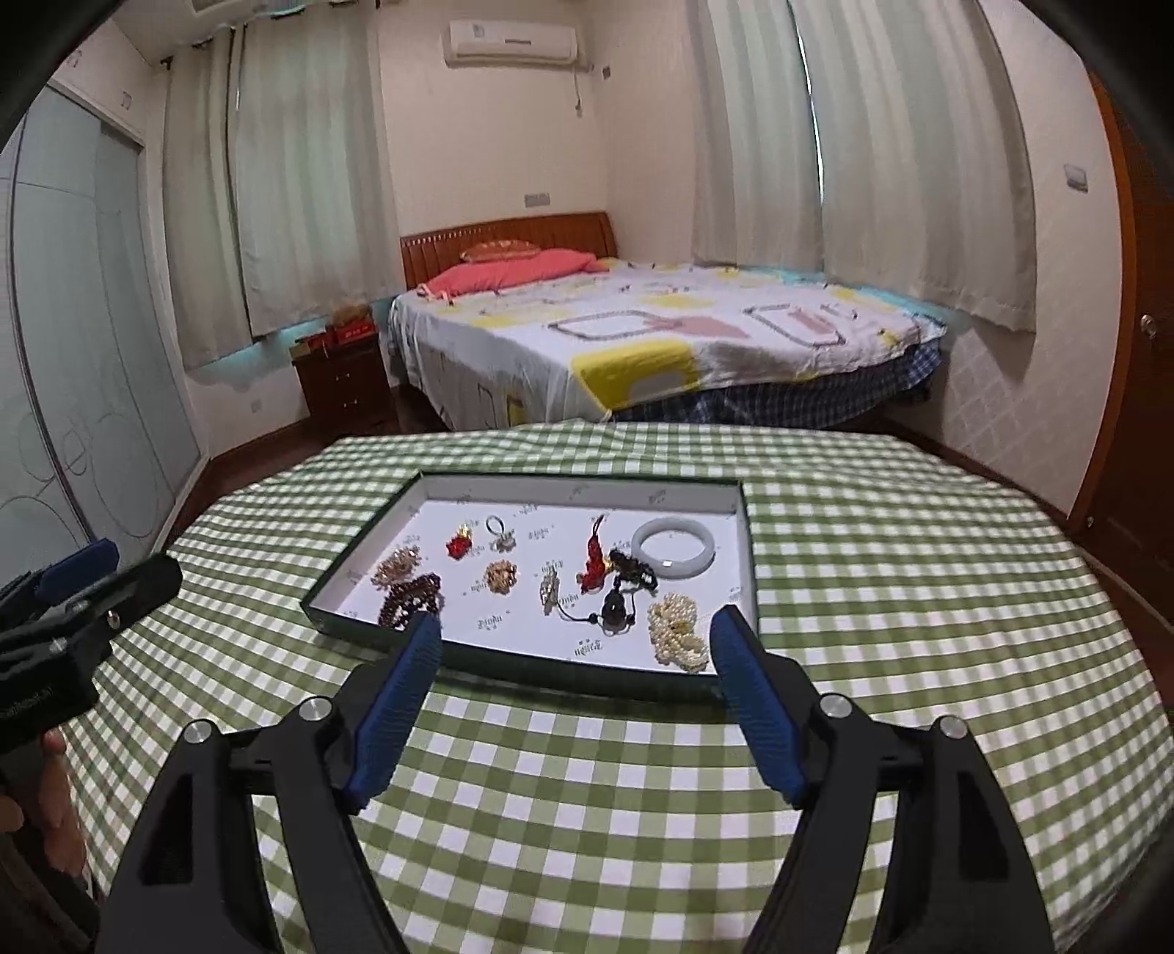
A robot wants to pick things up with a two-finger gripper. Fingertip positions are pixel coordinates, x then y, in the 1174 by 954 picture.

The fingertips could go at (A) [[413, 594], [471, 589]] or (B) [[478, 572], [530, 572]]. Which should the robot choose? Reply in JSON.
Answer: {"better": "B", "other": "misses"}

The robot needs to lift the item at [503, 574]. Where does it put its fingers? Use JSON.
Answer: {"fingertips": [[476, 586], [528, 572]]}

